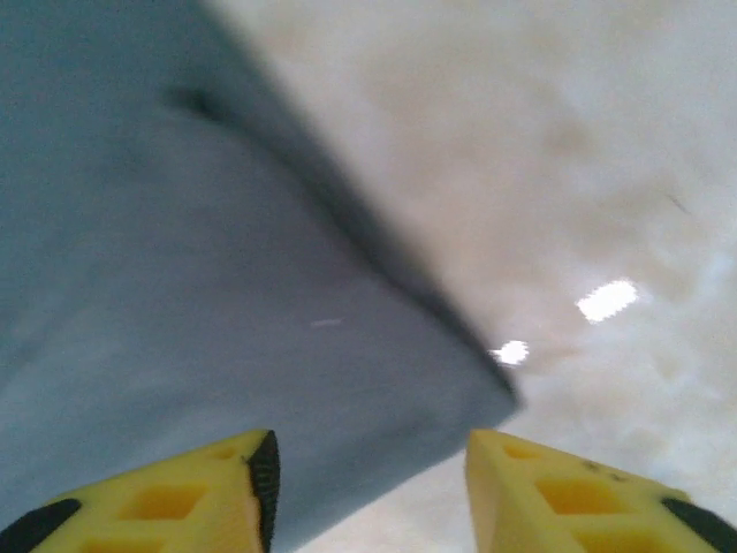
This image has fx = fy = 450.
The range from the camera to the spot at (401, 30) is 4.6 inches.
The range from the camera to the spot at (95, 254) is 5.6 inches.
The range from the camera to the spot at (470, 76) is 4.6 inches.
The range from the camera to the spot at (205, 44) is 4.9 inches.
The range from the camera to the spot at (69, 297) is 5.9 inches.
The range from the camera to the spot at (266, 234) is 5.3 inches.
